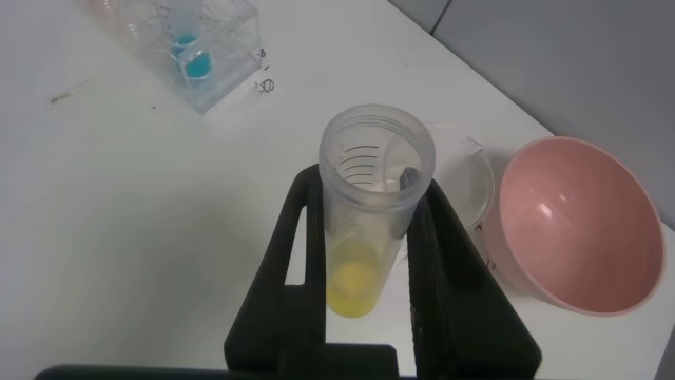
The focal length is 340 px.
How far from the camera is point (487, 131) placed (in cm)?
37.7

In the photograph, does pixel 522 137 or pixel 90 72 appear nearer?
pixel 90 72

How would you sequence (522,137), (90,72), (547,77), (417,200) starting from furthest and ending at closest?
(522,137)
(547,77)
(90,72)
(417,200)

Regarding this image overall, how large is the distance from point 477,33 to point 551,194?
0.615ft

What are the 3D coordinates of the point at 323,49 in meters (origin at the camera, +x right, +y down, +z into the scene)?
(-0.013, -0.159, 0.376)

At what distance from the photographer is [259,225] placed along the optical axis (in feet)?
0.996

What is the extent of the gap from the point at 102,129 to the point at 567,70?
44.4cm

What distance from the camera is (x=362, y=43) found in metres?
0.386

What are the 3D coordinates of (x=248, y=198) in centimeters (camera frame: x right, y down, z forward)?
(-7.8, 0.5, 30.9)

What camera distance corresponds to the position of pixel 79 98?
1.031 feet

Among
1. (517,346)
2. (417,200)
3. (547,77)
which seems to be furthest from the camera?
(547,77)

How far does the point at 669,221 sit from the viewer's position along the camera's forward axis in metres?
0.377

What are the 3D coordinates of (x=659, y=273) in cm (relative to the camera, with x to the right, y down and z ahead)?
(25.6, 6.3, 26.8)

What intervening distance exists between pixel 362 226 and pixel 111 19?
0.384m

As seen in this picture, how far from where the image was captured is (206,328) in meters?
0.271

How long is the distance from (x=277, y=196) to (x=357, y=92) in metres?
0.143

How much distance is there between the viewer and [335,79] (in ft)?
1.200

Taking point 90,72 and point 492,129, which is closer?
point 90,72

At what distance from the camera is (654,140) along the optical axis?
0.328 metres

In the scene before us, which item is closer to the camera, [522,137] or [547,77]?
[547,77]

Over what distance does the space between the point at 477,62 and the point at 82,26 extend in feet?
1.378

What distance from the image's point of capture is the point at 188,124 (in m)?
0.323

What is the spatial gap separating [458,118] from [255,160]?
223mm
